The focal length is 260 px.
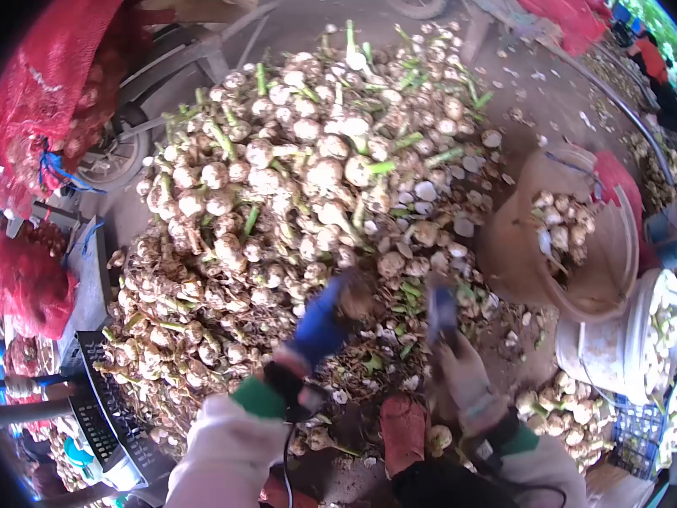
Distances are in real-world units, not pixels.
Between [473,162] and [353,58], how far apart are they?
0.415 m

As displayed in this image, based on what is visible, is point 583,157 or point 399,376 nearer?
point 583,157

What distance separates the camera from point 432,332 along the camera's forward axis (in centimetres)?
39.9

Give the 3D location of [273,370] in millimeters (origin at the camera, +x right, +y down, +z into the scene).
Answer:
(-90, 156, 321)

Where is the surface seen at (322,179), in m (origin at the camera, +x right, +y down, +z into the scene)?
(-0.030, -0.134, 0.457)

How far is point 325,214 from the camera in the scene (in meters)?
0.507

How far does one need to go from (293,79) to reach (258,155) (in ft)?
0.801

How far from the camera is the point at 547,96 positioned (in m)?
0.636

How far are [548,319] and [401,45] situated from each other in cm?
94.7

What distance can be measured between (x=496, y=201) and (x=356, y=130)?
38.6 cm

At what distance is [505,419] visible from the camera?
0.250m

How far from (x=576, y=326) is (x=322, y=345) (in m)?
0.538

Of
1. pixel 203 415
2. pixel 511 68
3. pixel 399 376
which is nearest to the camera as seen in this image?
pixel 203 415

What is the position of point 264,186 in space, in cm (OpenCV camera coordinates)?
(-13.3, -12.1, 44.1)

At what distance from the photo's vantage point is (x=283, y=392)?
0.311 m

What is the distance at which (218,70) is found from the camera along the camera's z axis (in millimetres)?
487

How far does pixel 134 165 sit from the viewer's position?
2.249ft

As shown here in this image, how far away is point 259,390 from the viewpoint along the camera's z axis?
29.7 cm

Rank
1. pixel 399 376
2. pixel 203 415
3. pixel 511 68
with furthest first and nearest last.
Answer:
pixel 511 68 > pixel 399 376 > pixel 203 415

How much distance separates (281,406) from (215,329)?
0.301 m

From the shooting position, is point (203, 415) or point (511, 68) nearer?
point (203, 415)

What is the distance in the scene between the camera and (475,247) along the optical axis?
1.775ft

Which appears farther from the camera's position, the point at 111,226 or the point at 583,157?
the point at 111,226
